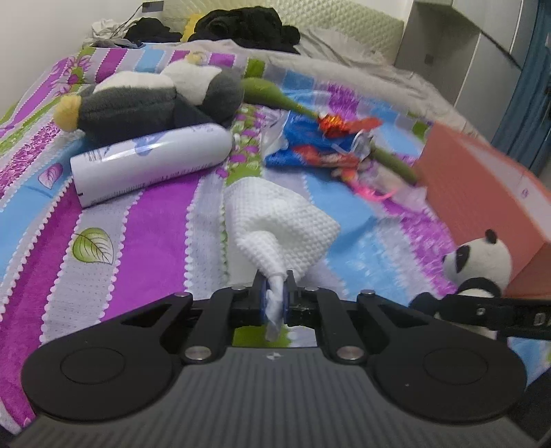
I want to know how far the striped bedspread @ (137, 248) is from the white spray can @ (151, 161). Answer: 106 mm
I want to know how far the white cloth @ (275, 220) is from the green plush stem @ (393, 161). Answer: 341 mm
I want to know how far the penguin plush @ (151, 100) is from the point at (456, 67). Answer: 2249 mm
I want to know how far the point at (273, 403) is from the point at (157, 222). Answer: 227 mm
I want to know how far the point at (276, 90) is from the point at (414, 59). Answer: 1972 mm
